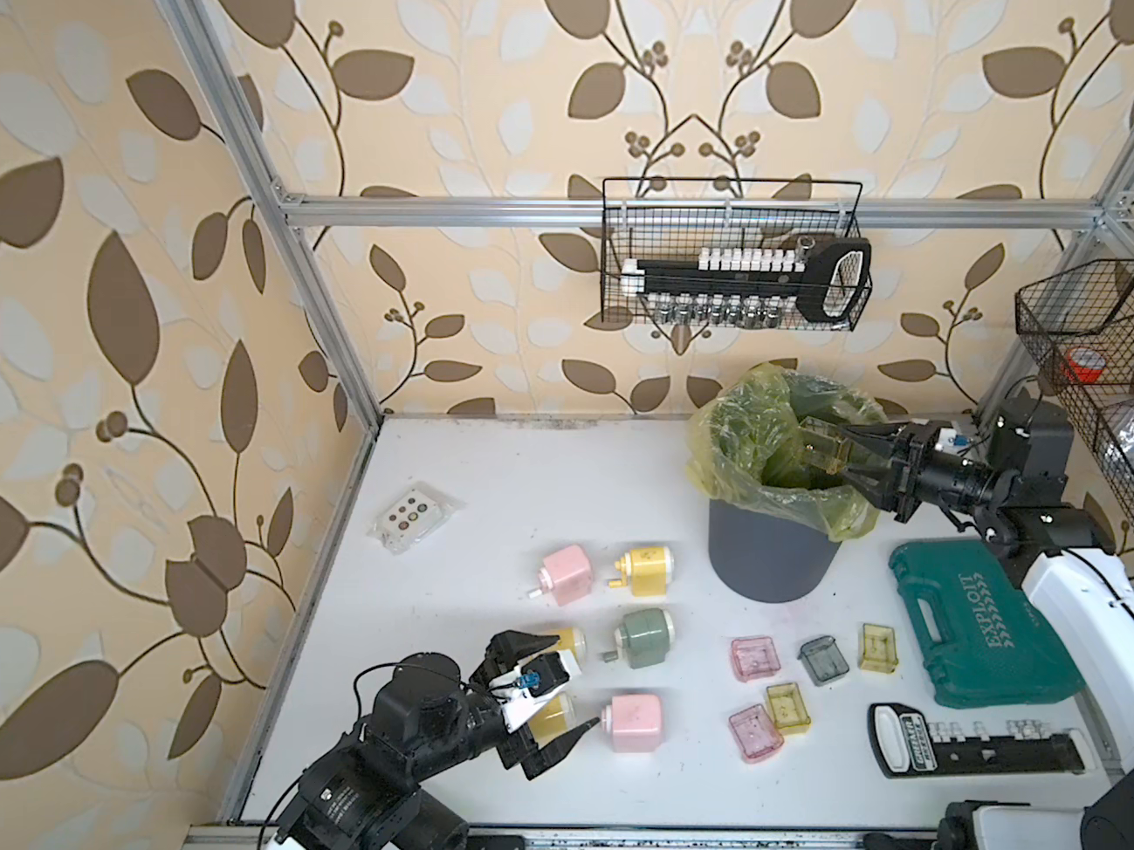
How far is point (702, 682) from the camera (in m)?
0.913
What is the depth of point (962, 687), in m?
0.847
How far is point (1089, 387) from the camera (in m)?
0.845
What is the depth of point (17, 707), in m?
0.570
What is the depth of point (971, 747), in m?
0.837
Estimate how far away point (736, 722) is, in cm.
85.9
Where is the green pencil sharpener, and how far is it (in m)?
(643, 636), 0.866 m
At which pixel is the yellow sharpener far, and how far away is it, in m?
(644, 572), 0.944 m
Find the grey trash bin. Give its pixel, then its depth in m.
(758, 563), 1.002 m
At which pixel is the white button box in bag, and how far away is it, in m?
(415, 510), 1.051 m
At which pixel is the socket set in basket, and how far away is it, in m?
(828, 280), 0.850 m
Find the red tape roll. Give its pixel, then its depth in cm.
(1082, 366), 81.9 cm
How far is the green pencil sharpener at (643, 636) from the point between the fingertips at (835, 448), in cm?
35.3
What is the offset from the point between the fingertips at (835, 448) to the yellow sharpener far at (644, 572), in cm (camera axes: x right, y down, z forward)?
-22.0, 17.2, 19.7
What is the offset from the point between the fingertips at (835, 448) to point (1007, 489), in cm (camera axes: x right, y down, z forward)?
11.7, 4.6, -14.7
